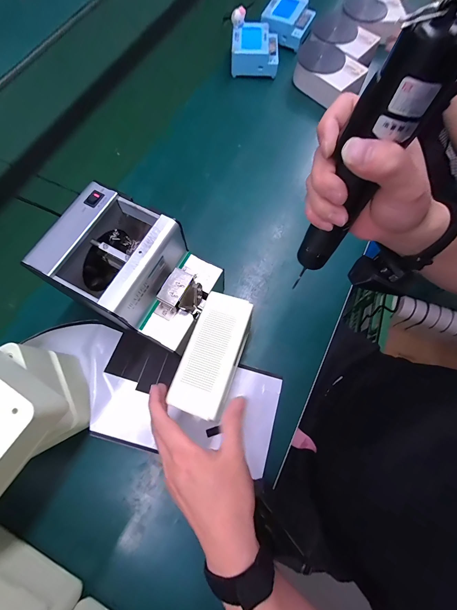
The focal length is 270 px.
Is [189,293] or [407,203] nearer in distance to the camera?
[407,203]

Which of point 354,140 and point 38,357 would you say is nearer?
point 354,140

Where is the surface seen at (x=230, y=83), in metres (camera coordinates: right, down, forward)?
(0.003, -0.476, 0.586)

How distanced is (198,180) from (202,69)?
28.8 centimetres

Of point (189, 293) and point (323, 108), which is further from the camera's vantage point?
point (323, 108)

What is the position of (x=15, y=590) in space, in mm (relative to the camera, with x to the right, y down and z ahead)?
(-206, 276, 264)

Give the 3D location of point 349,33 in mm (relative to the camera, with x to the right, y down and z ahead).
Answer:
(256, -574, 576)

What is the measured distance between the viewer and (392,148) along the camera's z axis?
167 mm

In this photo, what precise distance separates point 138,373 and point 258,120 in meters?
0.537

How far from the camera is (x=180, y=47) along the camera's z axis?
0.674 meters

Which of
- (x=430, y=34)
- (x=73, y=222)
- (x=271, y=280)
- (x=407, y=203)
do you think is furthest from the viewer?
(x=271, y=280)

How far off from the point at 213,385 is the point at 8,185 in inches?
22.32

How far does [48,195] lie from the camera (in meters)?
0.509

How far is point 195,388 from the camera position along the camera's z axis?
285mm

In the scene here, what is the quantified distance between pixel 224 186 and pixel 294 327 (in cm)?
28.8

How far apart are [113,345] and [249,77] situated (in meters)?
0.623

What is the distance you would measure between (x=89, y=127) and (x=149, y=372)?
542 millimetres

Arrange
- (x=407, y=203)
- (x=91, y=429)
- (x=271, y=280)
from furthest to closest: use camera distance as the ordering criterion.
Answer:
(x=271, y=280), (x=91, y=429), (x=407, y=203)

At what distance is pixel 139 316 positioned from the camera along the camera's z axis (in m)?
0.334

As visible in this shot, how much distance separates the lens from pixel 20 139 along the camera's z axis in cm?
61.2

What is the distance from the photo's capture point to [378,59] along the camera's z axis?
56.9cm

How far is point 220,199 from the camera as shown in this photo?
0.496 meters

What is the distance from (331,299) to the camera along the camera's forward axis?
422 millimetres
